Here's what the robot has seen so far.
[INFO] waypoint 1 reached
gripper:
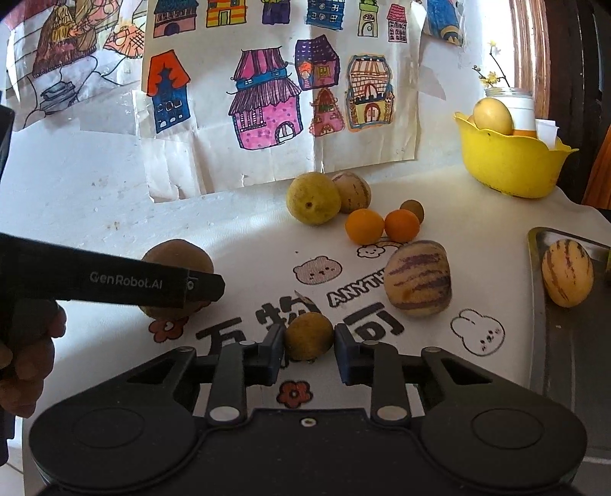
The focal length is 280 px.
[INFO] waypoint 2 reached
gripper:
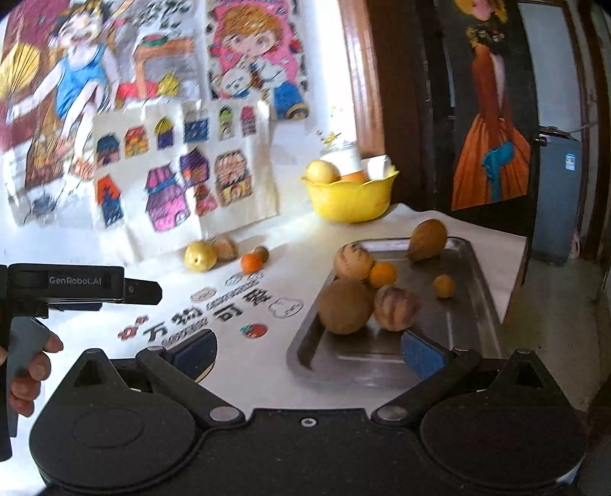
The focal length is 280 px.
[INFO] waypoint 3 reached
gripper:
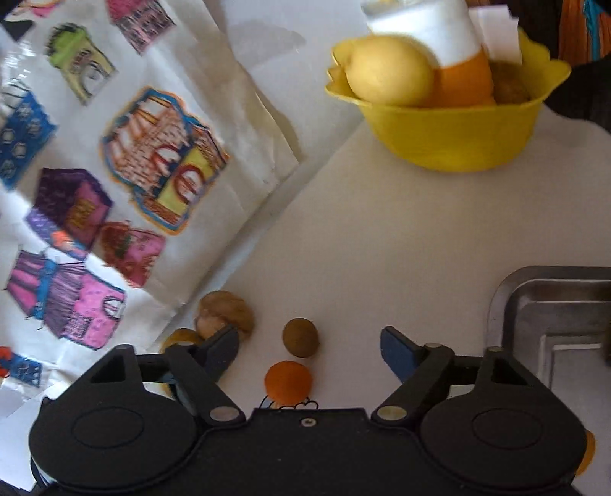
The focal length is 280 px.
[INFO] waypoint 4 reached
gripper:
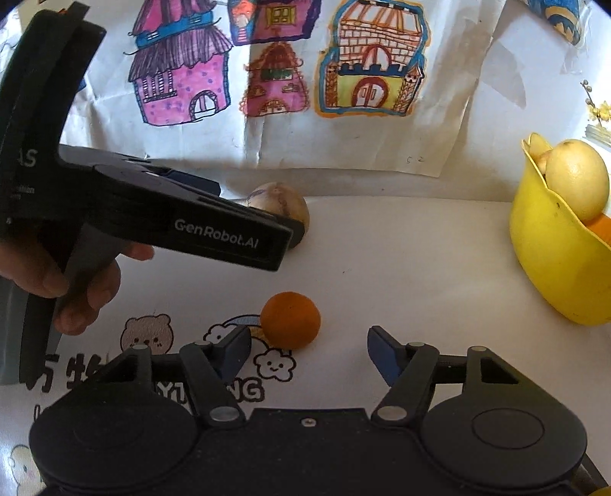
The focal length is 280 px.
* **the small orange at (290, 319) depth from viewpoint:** 0.15 m
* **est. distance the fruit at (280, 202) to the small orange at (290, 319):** 0.08 m
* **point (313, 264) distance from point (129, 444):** 0.18 m
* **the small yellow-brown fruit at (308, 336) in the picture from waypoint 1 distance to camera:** 0.13 m
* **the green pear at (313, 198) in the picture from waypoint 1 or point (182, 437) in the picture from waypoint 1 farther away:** the green pear at (313, 198) in the picture from waypoint 1
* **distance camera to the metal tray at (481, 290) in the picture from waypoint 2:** 0.28 m
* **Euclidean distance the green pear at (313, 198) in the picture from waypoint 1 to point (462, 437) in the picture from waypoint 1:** 0.24 m
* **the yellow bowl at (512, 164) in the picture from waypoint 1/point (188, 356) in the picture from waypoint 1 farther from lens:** the yellow bowl at (512, 164) in the picture from waypoint 1
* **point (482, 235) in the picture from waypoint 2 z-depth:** 0.47 m
